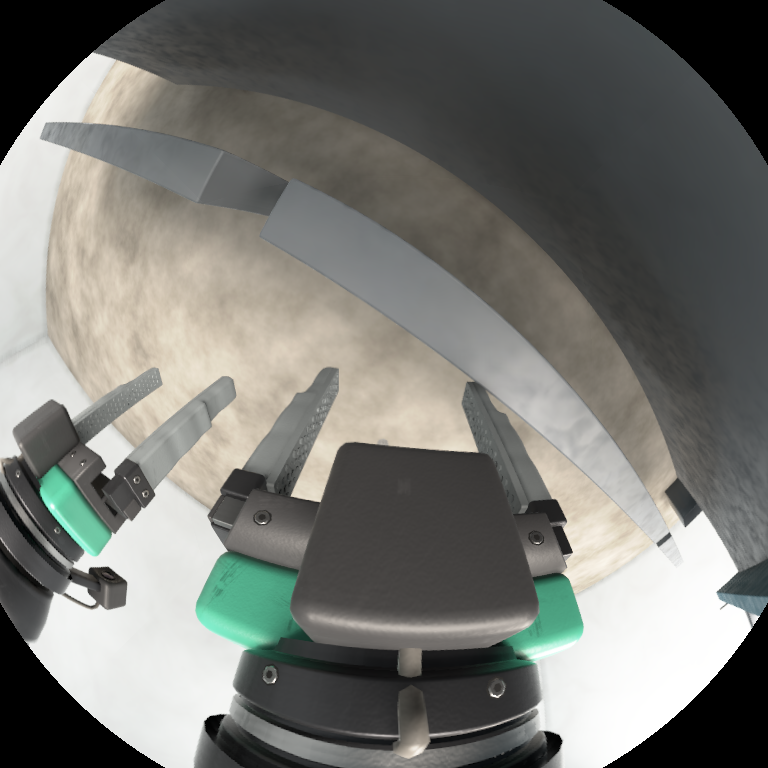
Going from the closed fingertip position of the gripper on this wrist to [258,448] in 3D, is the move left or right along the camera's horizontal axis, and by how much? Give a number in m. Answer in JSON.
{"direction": "left", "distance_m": 0.058}

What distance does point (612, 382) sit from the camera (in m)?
0.59

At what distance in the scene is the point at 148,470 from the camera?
88 mm

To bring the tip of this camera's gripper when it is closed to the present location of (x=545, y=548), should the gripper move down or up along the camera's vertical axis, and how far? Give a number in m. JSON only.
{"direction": "down", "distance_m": 0.039}

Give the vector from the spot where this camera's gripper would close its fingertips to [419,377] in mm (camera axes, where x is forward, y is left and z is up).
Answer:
(487, -77, 18)

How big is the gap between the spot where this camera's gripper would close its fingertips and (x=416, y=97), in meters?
0.38

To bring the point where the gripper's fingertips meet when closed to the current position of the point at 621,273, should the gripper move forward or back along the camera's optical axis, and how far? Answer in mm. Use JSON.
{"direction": "forward", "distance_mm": 90}

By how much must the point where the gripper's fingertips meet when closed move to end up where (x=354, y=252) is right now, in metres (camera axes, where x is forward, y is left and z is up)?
(-0.042, 0.027, 0.070)

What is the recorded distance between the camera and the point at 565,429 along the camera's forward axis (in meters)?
0.16

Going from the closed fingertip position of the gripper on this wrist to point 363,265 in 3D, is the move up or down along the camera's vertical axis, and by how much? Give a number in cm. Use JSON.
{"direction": "up", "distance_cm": 6.3}

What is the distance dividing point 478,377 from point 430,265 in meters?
0.07

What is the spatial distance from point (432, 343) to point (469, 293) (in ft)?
0.11

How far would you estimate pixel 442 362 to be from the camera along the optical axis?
2.074ft

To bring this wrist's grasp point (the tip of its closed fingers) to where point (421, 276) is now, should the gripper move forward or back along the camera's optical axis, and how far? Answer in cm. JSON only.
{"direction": "back", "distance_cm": 3.9}

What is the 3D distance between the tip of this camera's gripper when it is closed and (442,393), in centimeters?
51.9

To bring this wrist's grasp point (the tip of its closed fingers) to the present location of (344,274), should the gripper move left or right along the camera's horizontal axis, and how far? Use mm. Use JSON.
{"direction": "left", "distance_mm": 32}

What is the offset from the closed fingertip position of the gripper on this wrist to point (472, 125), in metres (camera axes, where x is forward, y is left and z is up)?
(0.039, -0.099, 0.324)

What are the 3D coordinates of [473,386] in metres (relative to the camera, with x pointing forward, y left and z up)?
(0.156, -0.055, -0.002)

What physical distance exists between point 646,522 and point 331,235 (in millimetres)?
512

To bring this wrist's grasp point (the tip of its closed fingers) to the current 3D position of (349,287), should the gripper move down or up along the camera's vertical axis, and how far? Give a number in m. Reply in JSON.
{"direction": "up", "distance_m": 0.053}
